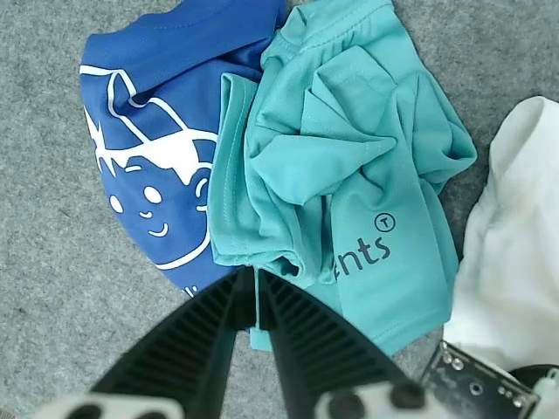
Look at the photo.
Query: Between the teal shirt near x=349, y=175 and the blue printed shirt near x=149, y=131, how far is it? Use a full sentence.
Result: The 3D distance between the blue printed shirt near x=149, y=131 and the teal shirt near x=349, y=175 comes to 11.0 centimetres.
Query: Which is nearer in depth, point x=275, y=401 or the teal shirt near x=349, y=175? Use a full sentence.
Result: Between point x=275, y=401 and the teal shirt near x=349, y=175, the one more in the foreground is the teal shirt near x=349, y=175.
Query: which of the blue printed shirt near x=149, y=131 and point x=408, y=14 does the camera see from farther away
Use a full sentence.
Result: Of the blue printed shirt near x=149, y=131 and point x=408, y=14, the one with the larger depth is point x=408, y=14.
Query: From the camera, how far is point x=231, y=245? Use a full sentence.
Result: Looking through the camera, point x=231, y=245 is about 21.5 centimetres away.
